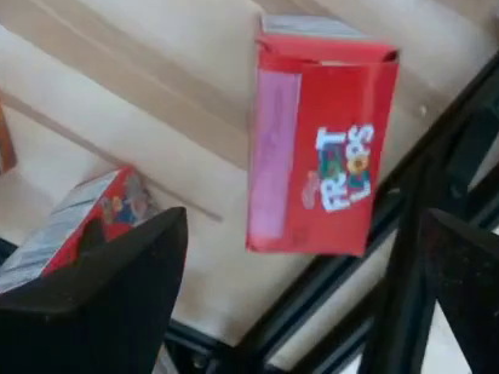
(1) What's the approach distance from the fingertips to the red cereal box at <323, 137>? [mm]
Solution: The fingertips would draw level with the red cereal box at <323, 137> after a forward move of 18 millimeters.
